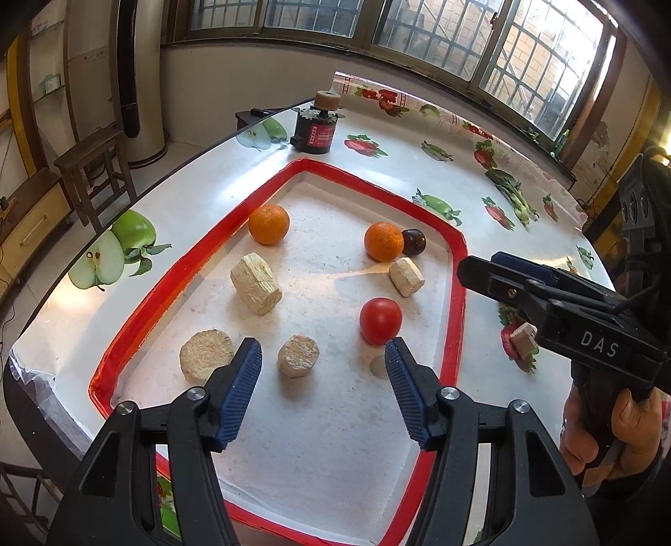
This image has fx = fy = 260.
<question>how far away is the red tomato at (381,317) from the orange at (269,222)
No need to be exact.</question>
<answer>12 centimetres.</answer>
<question>Which one is closer up, the red label at (320,137) or the red-rimmed tray at (131,336)?</question>
<answer>The red-rimmed tray.</answer>
<question>Is the orange at (269,222)'s width bigger than 2 centimetres? Return a boolean.</question>
<answer>True</answer>
